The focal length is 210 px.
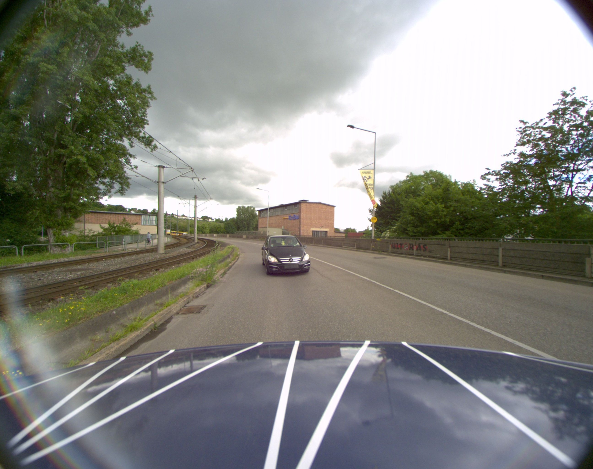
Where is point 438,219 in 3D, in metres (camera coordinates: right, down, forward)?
(11.74, -1.41, 17.33)

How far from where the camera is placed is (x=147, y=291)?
17.2ft

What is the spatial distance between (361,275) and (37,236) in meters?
25.0

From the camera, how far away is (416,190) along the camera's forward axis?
26843 mm

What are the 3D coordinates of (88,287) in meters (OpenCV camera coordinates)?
(-7.07, 1.71, 7.05)

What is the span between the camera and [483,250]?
8310 millimetres

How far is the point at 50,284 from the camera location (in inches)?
291

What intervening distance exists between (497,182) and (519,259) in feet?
29.1

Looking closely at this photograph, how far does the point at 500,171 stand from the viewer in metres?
12.5

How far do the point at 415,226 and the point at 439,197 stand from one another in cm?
321

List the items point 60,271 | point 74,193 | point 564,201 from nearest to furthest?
point 60,271 < point 564,201 < point 74,193

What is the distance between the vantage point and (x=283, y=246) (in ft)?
30.1

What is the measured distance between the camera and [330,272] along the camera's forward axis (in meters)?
8.95

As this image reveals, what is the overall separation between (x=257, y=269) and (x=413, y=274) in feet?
22.9

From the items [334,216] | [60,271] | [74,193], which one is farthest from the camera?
[334,216]

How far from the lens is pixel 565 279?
6.05 metres

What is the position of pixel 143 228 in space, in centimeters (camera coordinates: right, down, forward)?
(-3426, -193, 4632)

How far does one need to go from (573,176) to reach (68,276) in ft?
84.2

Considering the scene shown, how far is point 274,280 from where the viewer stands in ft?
25.9

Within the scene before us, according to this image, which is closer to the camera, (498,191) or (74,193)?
(498,191)

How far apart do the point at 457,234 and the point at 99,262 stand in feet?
79.6

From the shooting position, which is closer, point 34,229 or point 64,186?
point 64,186
